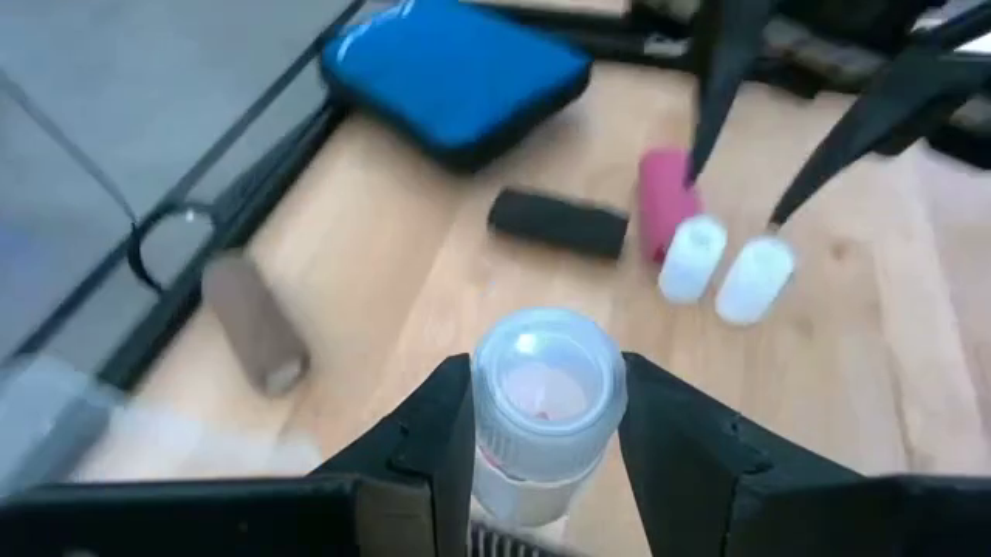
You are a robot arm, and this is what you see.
Let me know whether the black block exceeds 2.7 centimeters in width.
yes
How long would the black block be if I held it up to a ruler?
approximately 10.1 centimeters
distance camera the white-capped vial
approximately 9.6 centimeters
How far is the pink roll from where the picture was taken?
approximately 38.2 centimeters
